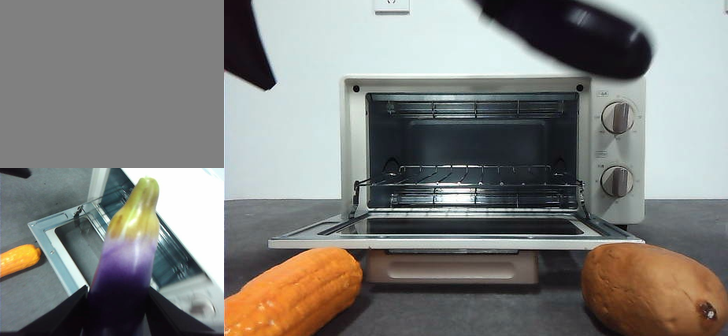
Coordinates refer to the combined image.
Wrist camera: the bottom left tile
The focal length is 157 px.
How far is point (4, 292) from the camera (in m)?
0.313
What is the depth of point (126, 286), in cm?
9.0
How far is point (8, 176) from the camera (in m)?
0.418
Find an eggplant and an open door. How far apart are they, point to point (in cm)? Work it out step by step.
Eggplant: pixel (129, 255), depth: about 9.1 cm
Open door: pixel (66, 255), depth: about 37.6 cm
Offset in the image plane: about 12.2 cm
Depth offset = 37.6 - 9.1 = 28.5 cm
Straight-line distance = sqrt(offset in the image plane^2 + depth offset^2) = sqrt(12.2^2 + 28.5^2) = 31.0 cm
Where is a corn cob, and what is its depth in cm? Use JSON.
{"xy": [19, 259], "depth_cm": 31.5}
